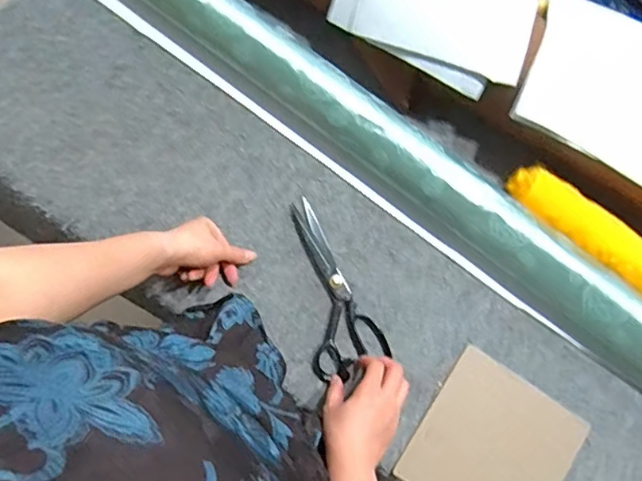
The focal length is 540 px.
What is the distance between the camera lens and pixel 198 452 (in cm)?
27.2

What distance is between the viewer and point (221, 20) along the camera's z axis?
0.68m

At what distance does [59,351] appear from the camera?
0.855 feet

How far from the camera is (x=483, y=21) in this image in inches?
27.04

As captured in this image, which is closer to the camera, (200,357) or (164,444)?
(164,444)

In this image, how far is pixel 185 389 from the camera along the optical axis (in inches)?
12.45

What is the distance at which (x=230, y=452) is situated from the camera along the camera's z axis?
0.29 metres

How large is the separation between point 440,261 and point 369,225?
0.11 metres

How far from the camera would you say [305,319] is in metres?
0.70

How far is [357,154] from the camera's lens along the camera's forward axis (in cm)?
68.4

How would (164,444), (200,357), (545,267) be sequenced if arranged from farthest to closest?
(545,267)
(200,357)
(164,444)

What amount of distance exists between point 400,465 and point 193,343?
0.36m

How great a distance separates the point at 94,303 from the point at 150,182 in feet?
0.76

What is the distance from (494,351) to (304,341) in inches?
9.84

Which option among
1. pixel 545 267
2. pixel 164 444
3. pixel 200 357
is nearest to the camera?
pixel 164 444

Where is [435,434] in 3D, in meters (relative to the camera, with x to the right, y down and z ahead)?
(0.146, 0.248, 0.689)

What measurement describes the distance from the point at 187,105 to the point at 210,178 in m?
0.10

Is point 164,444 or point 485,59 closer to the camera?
point 164,444

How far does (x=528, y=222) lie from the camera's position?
0.66 metres

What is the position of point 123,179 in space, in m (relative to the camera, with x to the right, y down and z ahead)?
(-0.259, -0.080, 0.709)

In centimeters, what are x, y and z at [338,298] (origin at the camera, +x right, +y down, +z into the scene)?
(2.2, 7.5, 69.9)

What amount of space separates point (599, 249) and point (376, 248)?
0.28m

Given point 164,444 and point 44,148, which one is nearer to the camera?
point 164,444
